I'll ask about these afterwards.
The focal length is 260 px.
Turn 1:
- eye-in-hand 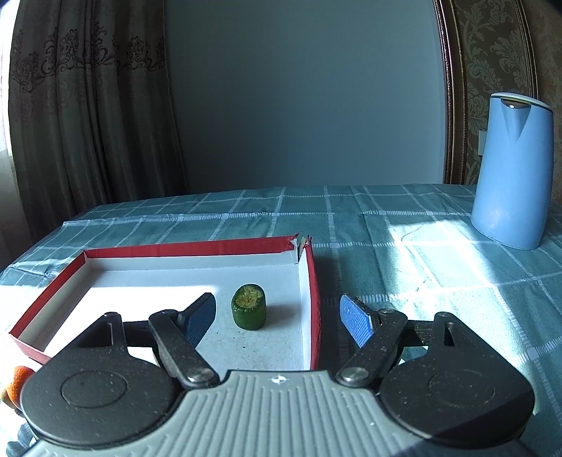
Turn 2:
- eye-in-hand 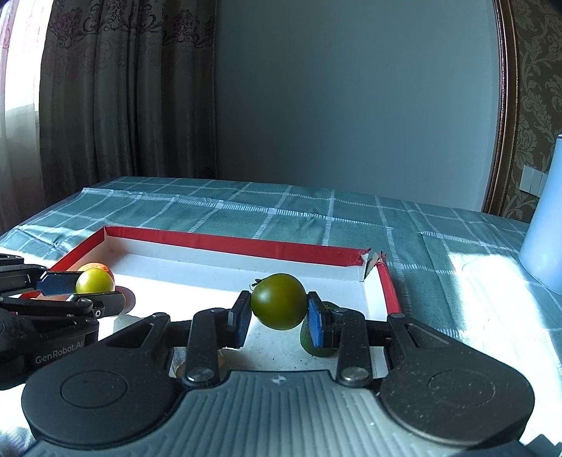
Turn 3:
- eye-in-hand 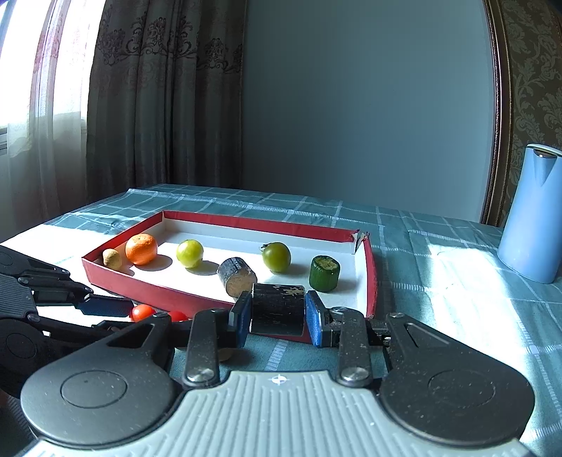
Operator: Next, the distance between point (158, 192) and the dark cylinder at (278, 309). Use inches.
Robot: 23.6 inches
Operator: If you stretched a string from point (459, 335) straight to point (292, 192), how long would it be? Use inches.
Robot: 46.2 inches
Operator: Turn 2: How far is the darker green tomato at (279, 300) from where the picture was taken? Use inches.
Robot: 5.0 inches
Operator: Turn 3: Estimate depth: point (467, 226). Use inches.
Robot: 20.8 inches
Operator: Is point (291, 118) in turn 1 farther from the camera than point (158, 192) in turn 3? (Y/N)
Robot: Y
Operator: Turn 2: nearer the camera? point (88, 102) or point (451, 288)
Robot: point (451, 288)
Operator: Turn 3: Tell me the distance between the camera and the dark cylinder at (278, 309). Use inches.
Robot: 5.1 inches
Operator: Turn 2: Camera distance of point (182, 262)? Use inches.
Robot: 10.9 inches
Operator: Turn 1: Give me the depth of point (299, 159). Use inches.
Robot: 42.4 inches
